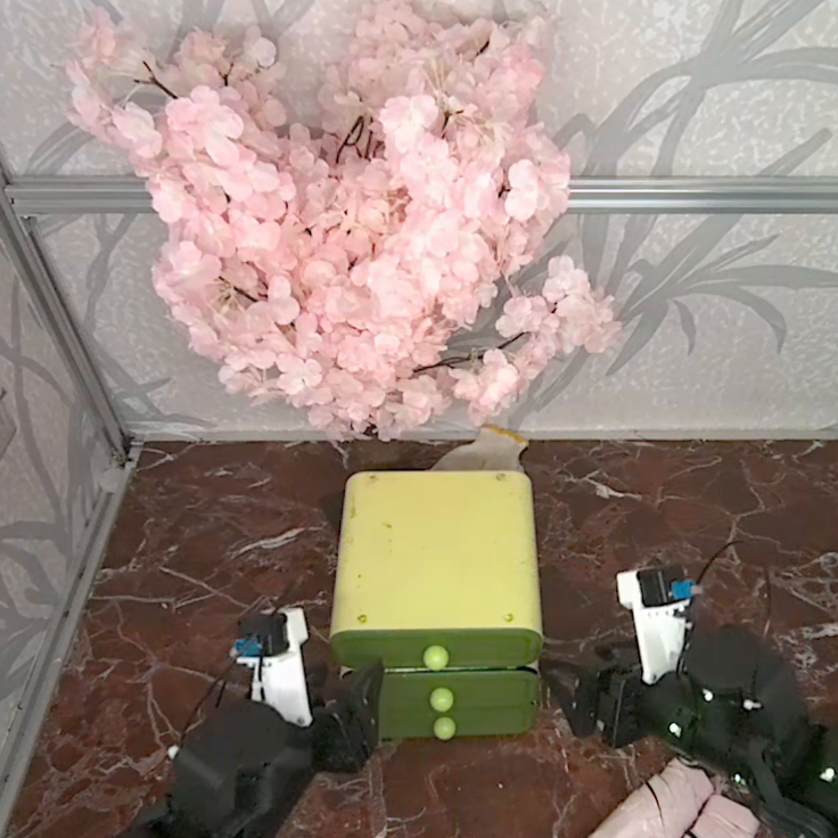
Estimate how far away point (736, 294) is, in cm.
109.8
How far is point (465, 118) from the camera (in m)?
0.63
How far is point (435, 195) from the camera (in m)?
0.66
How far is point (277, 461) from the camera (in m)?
1.21
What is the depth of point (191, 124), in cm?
59.4
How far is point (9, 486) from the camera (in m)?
1.01
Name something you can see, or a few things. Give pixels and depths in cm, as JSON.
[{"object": "pink cherry blossom tree", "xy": [356, 251], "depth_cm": 74.8}]
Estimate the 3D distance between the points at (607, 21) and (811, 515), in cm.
66.5
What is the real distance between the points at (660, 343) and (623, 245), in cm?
17.0
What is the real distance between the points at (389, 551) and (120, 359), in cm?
58.3
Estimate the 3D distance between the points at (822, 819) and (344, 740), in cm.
35.0
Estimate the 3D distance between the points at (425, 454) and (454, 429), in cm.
8.4
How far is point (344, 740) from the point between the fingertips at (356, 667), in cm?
11.0
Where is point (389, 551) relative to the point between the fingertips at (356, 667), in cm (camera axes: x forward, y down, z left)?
6.4, -10.2, -2.3
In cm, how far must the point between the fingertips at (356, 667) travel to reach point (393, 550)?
12.5
